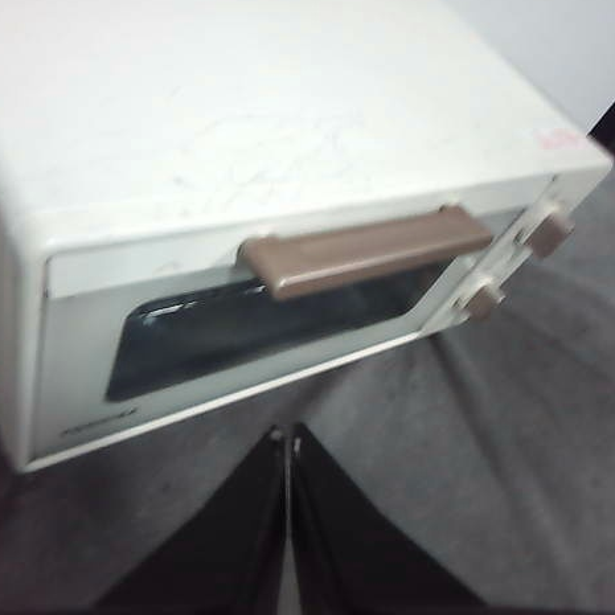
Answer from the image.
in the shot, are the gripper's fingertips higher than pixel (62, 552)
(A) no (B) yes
B
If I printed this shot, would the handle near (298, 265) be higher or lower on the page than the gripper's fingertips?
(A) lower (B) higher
B
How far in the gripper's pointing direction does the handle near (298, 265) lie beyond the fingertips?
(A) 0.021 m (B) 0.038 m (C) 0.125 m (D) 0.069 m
C
